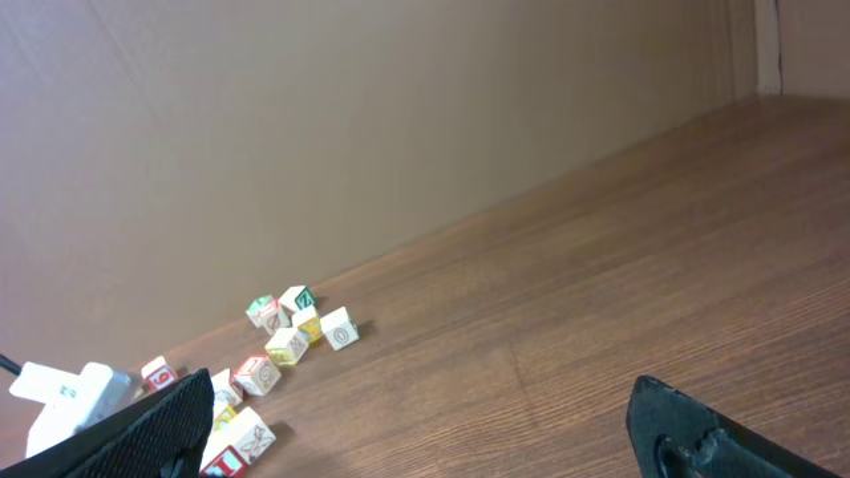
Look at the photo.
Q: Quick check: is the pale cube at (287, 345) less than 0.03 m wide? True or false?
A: False.
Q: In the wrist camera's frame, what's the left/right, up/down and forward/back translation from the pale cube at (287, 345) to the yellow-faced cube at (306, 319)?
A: 0.015 m to the right, then 0.025 m up, then 0.023 m forward.
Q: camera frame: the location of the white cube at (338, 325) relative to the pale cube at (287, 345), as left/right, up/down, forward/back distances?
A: 0.058 m to the right, then 0.025 m up, then 0.012 m back.
